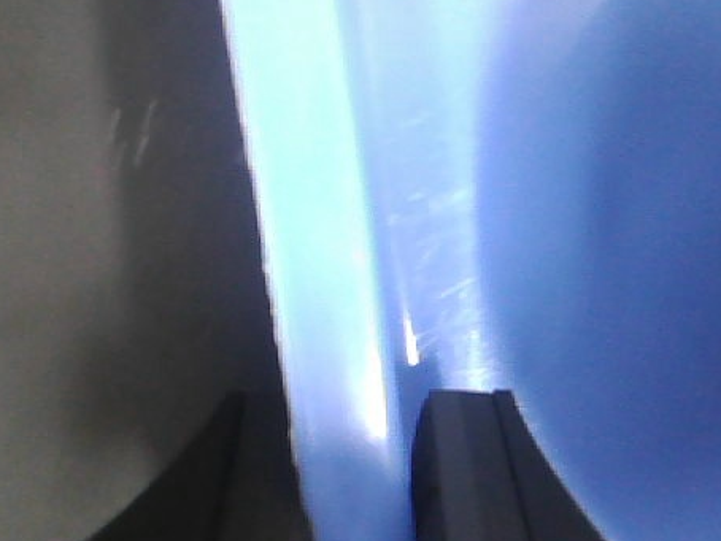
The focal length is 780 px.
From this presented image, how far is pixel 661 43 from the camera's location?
142 mm

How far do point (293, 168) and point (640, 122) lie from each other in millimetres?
73

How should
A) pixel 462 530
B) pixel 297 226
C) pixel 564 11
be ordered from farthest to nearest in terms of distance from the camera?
pixel 564 11, pixel 297 226, pixel 462 530

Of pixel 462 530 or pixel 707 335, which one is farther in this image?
pixel 707 335

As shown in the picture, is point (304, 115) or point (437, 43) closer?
point (304, 115)

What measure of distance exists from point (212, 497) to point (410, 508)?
0.093ft

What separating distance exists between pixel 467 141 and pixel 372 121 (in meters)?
0.018

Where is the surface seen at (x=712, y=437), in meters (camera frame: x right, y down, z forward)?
(0.065, 0.031, 0.145)

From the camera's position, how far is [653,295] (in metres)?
0.146

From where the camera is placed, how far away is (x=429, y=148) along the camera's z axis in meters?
0.143

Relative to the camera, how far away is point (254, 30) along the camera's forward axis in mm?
102

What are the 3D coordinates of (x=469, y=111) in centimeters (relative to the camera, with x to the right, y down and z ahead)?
(2.0, -2.9, 14.3)

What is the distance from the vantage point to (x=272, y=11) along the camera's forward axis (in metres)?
0.102

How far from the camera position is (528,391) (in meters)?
0.146

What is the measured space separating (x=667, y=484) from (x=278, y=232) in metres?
0.090

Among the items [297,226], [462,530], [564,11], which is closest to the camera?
[462,530]

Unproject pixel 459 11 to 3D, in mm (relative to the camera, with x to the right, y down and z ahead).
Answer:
(18, -47, 141)

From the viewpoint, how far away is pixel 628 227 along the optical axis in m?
0.145

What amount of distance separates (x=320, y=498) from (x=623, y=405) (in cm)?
7.4

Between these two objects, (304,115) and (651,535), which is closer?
(304,115)

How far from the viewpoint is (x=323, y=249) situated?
0.104 metres

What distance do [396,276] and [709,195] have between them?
6.0 centimetres

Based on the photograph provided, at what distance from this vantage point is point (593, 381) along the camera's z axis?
0.478ft
